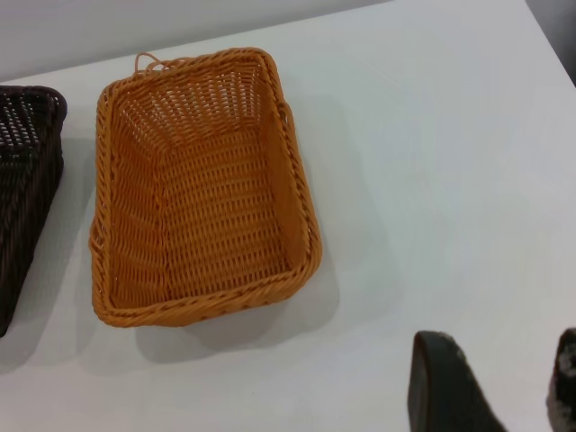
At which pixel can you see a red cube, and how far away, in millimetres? not found
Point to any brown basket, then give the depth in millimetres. (199, 189), 600 mm
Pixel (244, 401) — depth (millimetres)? 478 mm
